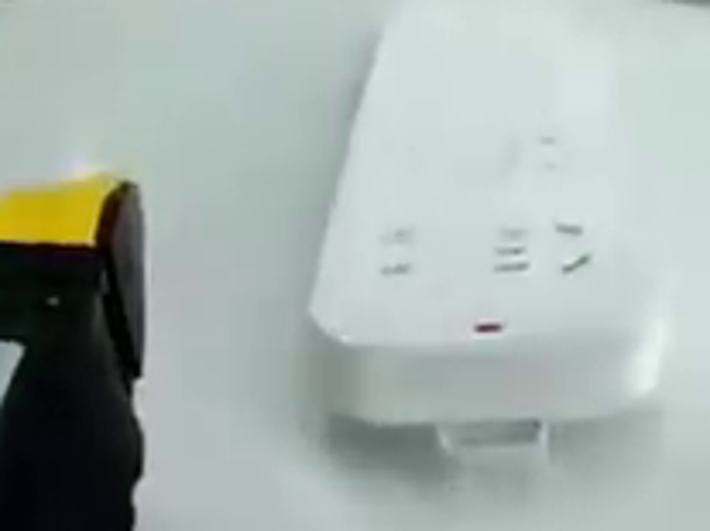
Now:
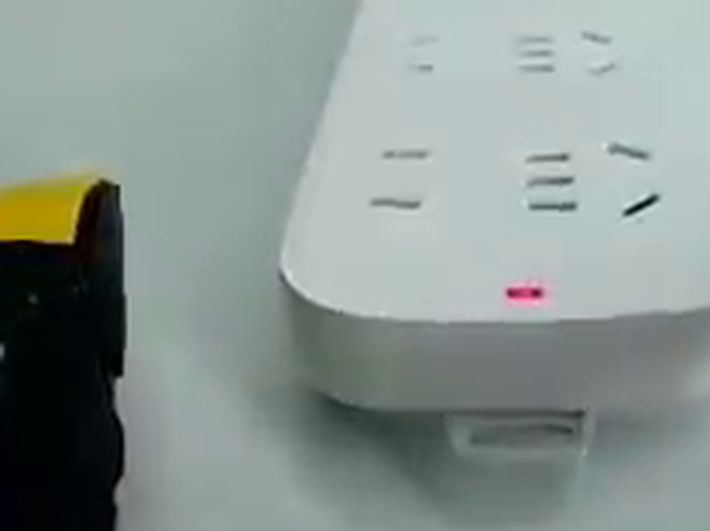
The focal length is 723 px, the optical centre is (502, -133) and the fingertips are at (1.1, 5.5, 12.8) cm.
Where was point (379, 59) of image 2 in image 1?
[377, 161]
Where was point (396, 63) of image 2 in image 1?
[390, 169]
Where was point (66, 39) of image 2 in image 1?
[97, 149]
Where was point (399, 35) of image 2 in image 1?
[394, 142]
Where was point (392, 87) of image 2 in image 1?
[387, 187]
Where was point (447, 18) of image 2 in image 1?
[430, 133]
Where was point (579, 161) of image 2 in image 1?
[532, 234]
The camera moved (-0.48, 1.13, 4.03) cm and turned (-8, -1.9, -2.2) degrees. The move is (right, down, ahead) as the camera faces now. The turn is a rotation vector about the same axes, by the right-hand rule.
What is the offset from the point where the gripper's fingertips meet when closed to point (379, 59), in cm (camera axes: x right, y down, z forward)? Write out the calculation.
Match in image 1: (377, 161)
Lens distortion: too large to triangulate
Depth ~ 14.4 cm
Right of the camera ~ -2.5 cm
Down from the camera ~ 4.0 cm
From the fingertips = (right, down, depth) - fingertips = (-2.5, 4.0, 14.4) - (1.1, 5.5, 12.8) = (-3.6, -1.5, 1.6) cm
Would the fingertips close on that exact spot? no
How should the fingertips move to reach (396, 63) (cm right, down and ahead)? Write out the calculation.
Match in image 1: (390, 169)
Lens distortion: too large to triangulate
Depth ~ 14.3 cm
Right of the camera ~ -2.2 cm
Down from the camera ~ 4.0 cm
From the fingertips = (right, down, depth) - fingertips = (-2.2, 4.0, 14.3) - (1.1, 5.5, 12.8) = (-3.3, -1.5, 1.5) cm
Would the fingertips close on that exact spot? no
